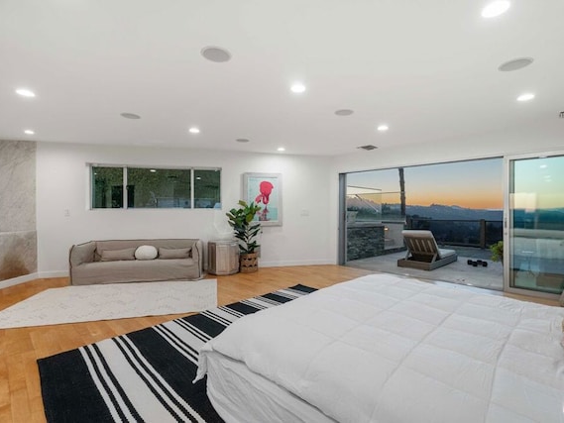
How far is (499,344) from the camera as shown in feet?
4.05

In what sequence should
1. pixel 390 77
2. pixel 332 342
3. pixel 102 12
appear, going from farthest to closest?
1. pixel 390 77
2. pixel 102 12
3. pixel 332 342

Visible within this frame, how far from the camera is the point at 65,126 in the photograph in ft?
13.3

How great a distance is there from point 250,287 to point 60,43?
353 centimetres

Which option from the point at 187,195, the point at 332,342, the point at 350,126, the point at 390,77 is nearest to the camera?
the point at 332,342

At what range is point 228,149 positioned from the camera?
5.53 metres

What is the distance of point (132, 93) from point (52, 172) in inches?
136

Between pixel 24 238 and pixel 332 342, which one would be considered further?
pixel 24 238

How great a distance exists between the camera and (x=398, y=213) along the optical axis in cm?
804

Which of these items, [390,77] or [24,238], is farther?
[24,238]

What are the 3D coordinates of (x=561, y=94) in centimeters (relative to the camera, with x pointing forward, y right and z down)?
(269, 289, -121)

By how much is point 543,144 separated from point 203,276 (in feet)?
18.6

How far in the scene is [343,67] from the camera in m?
2.28

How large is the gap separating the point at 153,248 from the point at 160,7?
13.8ft

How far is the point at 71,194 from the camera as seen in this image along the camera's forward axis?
521 cm

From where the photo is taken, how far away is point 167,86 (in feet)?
8.94

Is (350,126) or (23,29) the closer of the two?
(23,29)

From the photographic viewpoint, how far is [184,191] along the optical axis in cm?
571

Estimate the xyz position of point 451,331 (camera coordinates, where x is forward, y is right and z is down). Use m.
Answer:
(1.38, 0.88, 0.62)

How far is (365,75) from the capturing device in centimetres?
240

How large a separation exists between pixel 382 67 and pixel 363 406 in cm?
237

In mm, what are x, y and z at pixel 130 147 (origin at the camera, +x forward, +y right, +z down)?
(5371, -2884, -1233)

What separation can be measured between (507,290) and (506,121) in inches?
97.5
